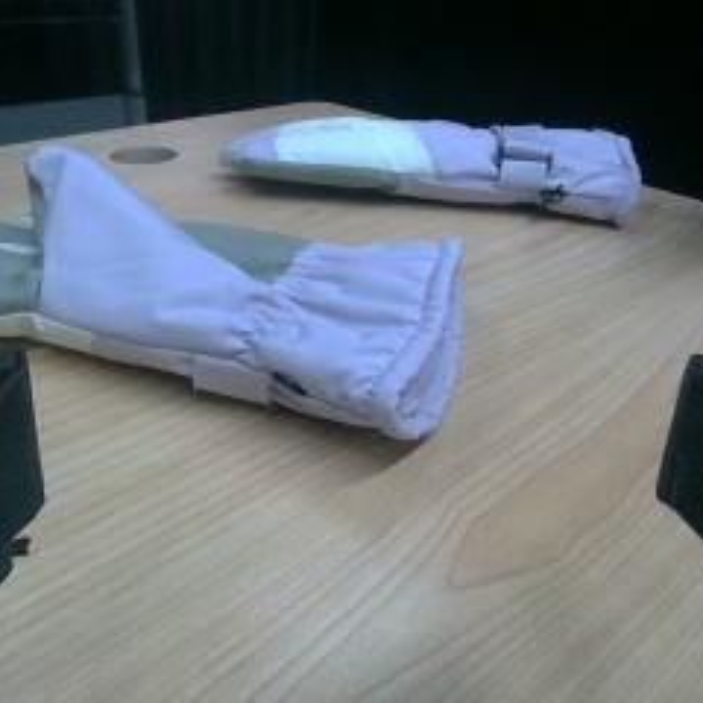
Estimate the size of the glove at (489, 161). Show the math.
Actual size ~ 22.3 cm
Edge pixels: (265, 132), (639, 181)
Size in the image = sqrt((639 - 265)**2 + (181 - 132)**2) = 377 px
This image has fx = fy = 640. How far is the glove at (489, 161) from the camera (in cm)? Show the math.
Depth = focal length * actual size / size in the image = 640 * 22.3 / 377 = 37.9 cm
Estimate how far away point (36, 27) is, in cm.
136.2
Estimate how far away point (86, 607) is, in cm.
14.9
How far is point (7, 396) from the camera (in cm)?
7.8
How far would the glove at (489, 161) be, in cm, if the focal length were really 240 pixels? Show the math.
Depth = focal length * actual size / size in the image = 240 * 22.3 / 377 = 14.2 cm
